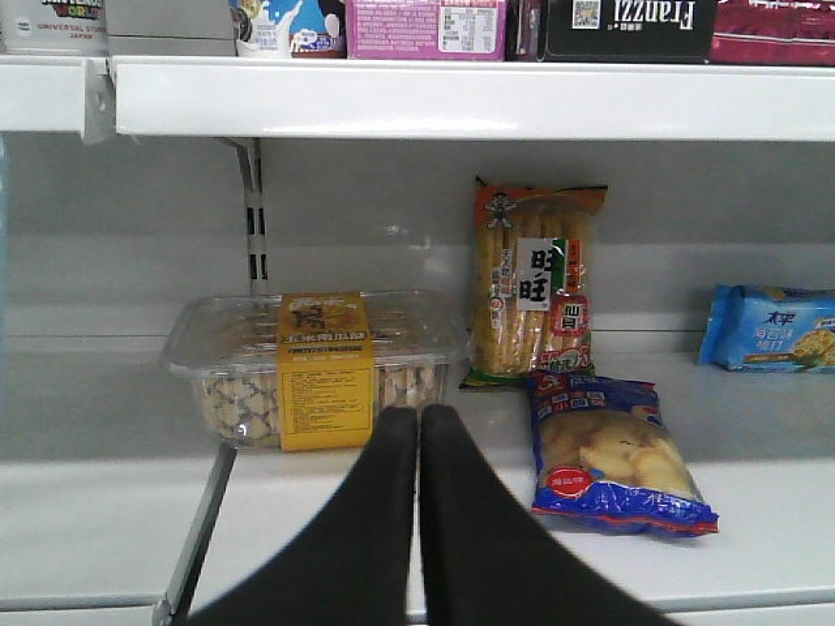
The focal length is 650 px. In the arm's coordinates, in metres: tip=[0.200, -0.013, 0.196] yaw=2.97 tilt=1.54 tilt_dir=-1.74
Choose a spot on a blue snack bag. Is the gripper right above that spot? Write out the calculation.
Blue snack bag: at (615, 450)
Going straight down, the gripper lands at: (413, 571)
Error right in the image ~ 0.154 m
Error up in the image ~ 0.292 m
Image right, in the arm's axes = (cos(yaw), sin(yaw)) = (cos(2.97), sin(2.97)) = (-0.985, 0.171)
Image up, in the arm's axes = (-sin(yaw), cos(yaw)) = (-0.171, -0.985)
Move = error right * image right + error up * image up = 0.154 * (-0.985, 0.171) + 0.292 * (-0.171, -0.985) = (-0.202, -0.261) m
New position = tip + move = (0.200, -0.013) + (-0.202, -0.261) = (-0.002, -0.274) m
Distance to move = sqrt((-0.202)**2 + (-0.261)**2) = 0.330 m
Lined up (within 0.02 m)? 0.330 >= 0.02, so no
